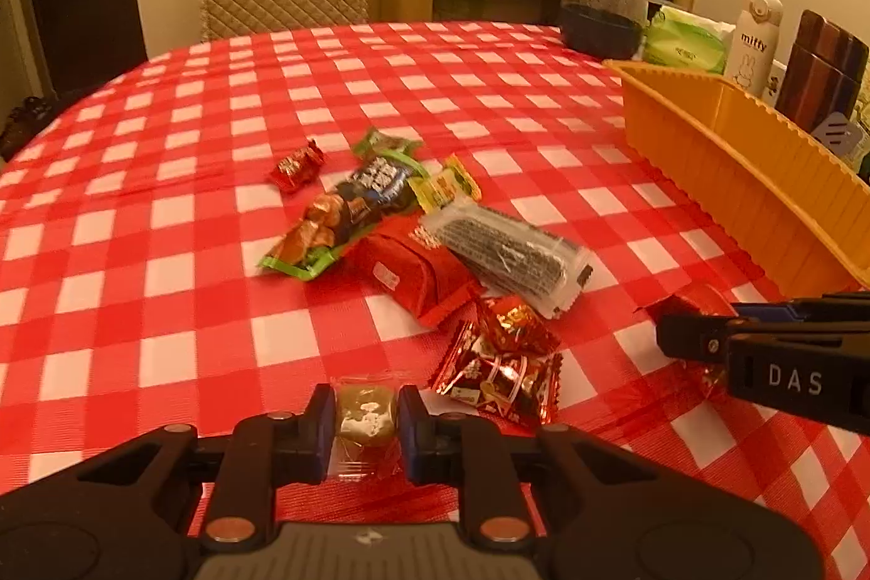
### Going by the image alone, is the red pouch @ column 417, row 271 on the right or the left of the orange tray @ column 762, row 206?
left

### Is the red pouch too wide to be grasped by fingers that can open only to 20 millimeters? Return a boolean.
true

